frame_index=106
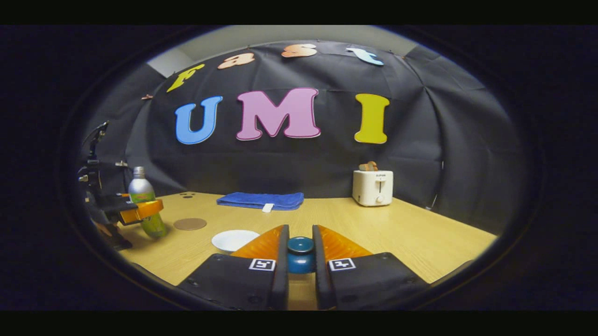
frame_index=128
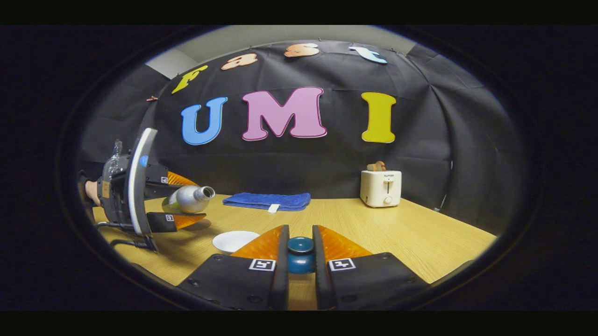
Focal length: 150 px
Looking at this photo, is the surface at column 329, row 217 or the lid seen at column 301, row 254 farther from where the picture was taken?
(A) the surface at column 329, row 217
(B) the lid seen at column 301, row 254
(A) the surface at column 329, row 217
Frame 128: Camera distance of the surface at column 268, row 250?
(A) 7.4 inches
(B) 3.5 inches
(B) 3.5 inches
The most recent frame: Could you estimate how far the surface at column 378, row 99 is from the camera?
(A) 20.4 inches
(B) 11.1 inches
(A) 20.4 inches
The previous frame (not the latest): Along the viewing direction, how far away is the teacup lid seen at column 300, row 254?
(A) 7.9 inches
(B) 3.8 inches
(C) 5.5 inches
(B) 3.8 inches
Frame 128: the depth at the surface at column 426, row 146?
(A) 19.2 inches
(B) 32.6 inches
(A) 19.2 inches
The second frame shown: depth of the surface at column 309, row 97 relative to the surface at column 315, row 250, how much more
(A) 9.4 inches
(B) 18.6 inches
(B) 18.6 inches
